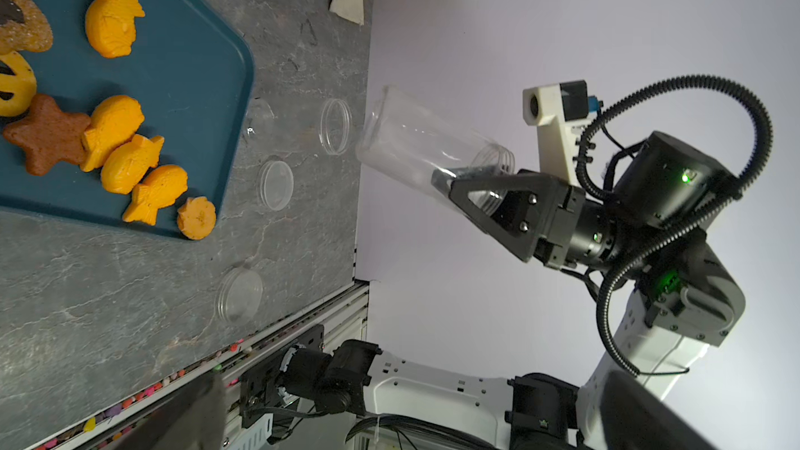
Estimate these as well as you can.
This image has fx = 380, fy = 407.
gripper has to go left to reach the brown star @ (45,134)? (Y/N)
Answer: Y
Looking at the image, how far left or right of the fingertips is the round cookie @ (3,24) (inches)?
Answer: 9.6in left
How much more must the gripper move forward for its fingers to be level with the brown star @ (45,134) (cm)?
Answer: Approximately 17.6cm
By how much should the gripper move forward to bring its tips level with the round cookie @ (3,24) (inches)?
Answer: Approximately 7.2in
